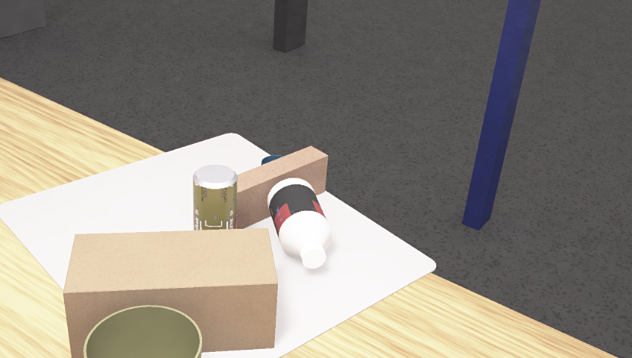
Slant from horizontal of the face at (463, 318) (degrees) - 0°
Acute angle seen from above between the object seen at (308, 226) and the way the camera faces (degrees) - 16°
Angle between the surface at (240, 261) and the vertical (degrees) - 90°
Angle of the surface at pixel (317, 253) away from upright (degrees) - 0°
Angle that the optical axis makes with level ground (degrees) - 31°
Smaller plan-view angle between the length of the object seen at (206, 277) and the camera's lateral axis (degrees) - 9°
